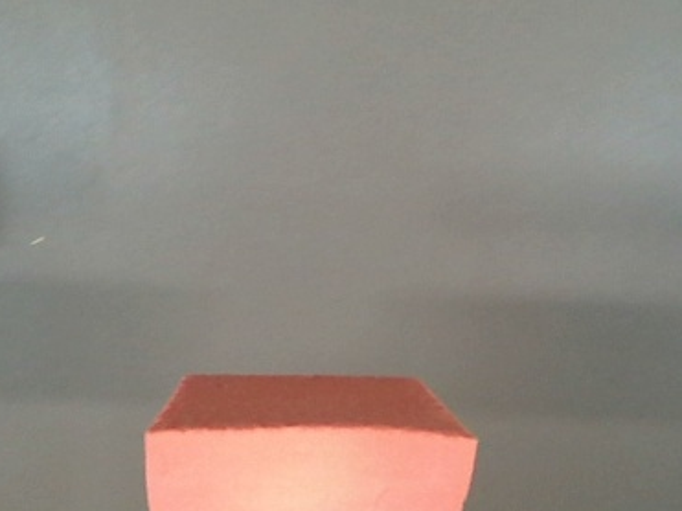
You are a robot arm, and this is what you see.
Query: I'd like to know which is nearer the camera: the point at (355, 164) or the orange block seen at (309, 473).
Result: The orange block seen at (309, 473)
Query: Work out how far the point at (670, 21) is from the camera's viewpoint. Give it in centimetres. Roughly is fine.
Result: About 37cm
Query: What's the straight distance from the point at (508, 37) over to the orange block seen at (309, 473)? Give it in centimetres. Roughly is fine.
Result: About 31cm
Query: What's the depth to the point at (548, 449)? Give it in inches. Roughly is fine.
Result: About 16in
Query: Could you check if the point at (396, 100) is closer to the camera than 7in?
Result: No
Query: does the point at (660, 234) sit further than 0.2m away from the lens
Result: Yes
